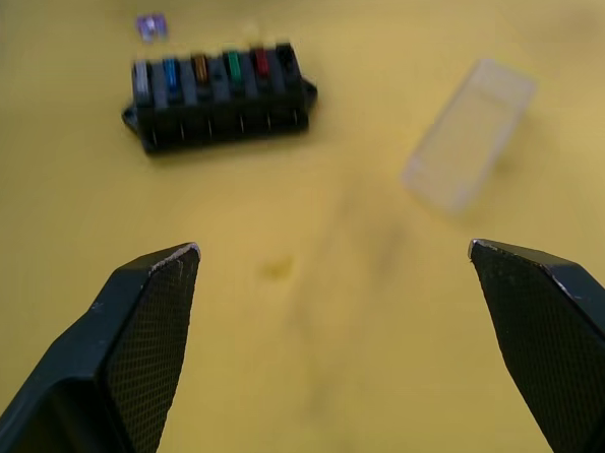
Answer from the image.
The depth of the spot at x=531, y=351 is 0.078 m.
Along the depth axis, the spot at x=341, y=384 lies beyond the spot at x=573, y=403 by 0.094 m.
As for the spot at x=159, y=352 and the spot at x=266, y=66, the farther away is the spot at x=266, y=66.
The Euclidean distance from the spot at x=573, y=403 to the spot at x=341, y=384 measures 0.104 m.
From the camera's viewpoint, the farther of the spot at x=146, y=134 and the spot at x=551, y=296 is the spot at x=146, y=134.
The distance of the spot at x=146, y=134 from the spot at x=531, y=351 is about 0.198 m.
